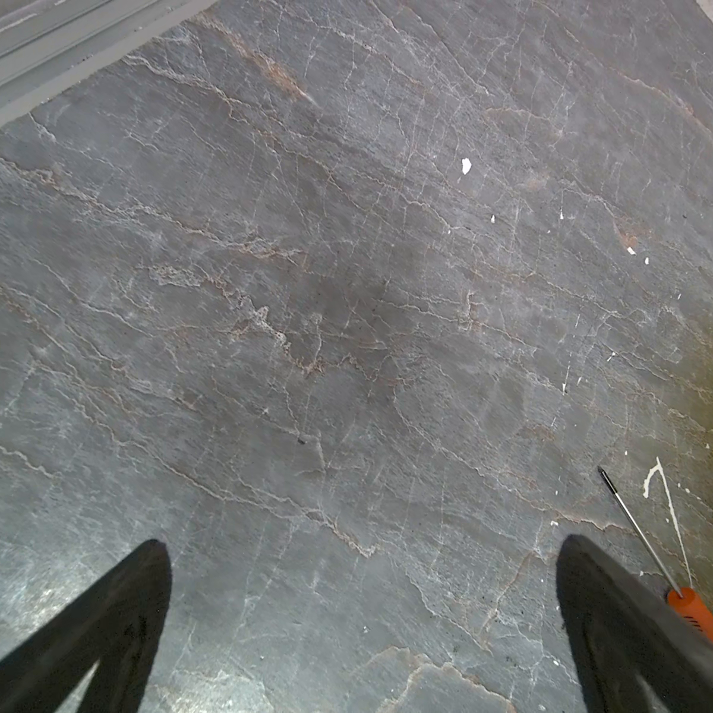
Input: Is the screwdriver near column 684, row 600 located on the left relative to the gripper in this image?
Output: No
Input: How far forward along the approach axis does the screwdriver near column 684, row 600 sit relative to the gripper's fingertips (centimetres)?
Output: 7.5 centimetres
